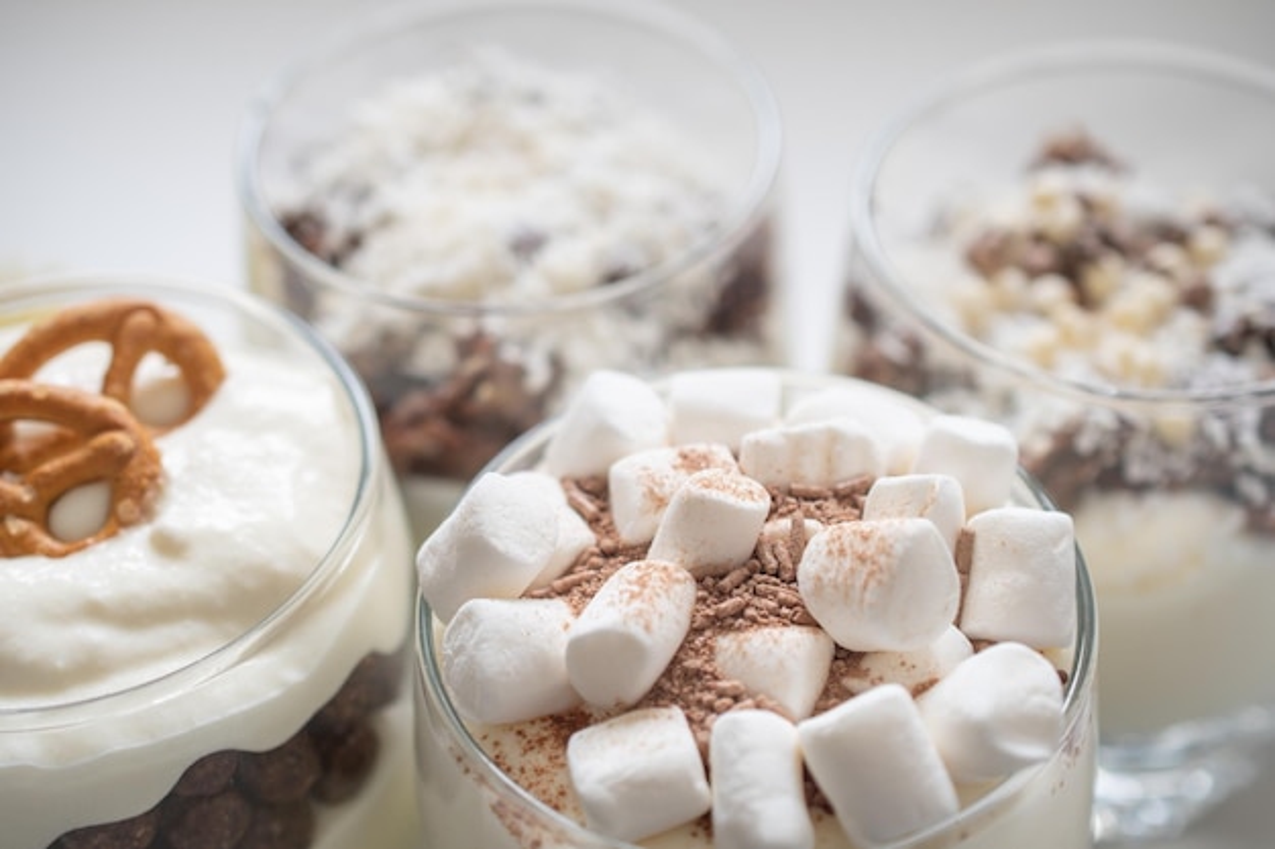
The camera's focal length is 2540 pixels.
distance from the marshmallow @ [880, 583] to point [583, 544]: 4.4 centimetres.
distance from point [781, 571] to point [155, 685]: 7.8 centimetres.
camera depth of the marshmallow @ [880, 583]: 29.1 centimetres.
